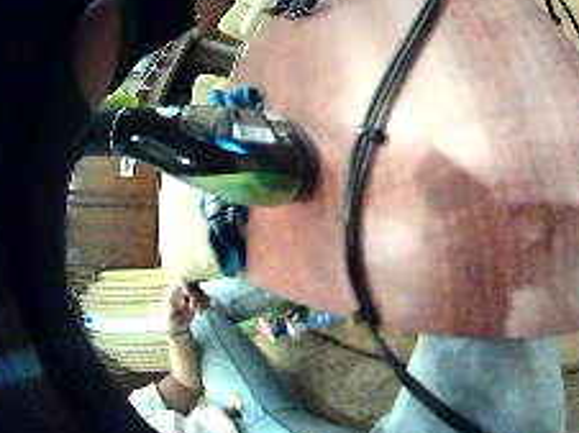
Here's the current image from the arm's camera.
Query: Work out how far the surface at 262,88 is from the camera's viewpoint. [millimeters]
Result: 312 mm.
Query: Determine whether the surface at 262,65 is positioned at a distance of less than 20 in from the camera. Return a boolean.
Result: True
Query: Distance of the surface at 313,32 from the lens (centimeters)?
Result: 19.8 cm.
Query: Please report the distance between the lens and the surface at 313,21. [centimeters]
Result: 20.1 cm.
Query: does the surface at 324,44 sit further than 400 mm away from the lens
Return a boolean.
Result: False
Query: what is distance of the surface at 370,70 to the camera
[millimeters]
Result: 126 mm.
